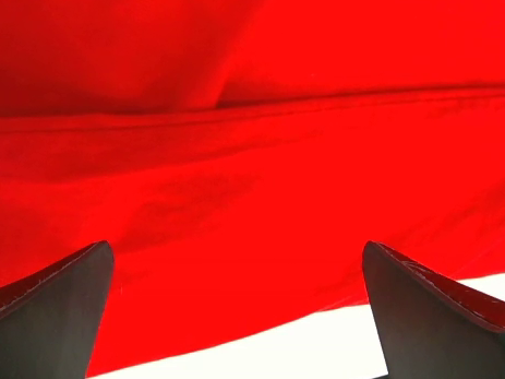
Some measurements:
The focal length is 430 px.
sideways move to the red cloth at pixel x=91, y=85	left 6 cm
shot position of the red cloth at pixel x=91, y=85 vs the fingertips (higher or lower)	higher
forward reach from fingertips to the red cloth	7 cm
